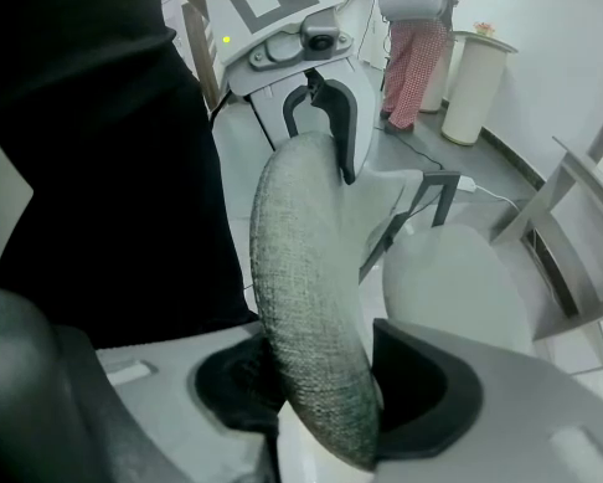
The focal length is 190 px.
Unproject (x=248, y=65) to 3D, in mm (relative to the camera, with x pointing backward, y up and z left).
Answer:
(-116, 139, 50)

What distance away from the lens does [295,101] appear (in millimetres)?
146

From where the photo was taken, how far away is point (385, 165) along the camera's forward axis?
0.914 meters

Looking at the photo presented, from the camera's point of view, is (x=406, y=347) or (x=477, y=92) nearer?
(x=406, y=347)

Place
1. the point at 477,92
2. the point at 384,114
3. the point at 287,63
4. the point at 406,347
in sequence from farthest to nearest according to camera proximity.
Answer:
the point at 384,114, the point at 477,92, the point at 287,63, the point at 406,347

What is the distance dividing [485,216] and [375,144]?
81.2cm

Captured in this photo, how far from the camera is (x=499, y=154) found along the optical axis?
33.05 inches

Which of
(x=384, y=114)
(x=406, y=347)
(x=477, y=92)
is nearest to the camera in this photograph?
(x=406, y=347)

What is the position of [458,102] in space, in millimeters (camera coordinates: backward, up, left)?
(-786, 948, -1029)

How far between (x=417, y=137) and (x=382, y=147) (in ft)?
1.146

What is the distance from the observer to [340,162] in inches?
6.75

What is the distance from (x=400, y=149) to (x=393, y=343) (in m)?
1.240

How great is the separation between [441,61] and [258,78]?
6.753ft

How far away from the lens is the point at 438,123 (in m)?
1.165

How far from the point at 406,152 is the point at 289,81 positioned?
114.4 cm

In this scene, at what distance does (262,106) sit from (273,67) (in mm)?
33

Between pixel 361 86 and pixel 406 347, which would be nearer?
pixel 406 347

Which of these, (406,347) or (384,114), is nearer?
(406,347)

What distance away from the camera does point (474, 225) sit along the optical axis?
2.595ft

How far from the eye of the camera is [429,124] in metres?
1.158

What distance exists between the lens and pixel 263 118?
14.0cm

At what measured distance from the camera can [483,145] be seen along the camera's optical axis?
0.920 m

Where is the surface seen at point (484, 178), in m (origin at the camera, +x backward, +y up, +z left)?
(-0.750, 0.367, -1.078)
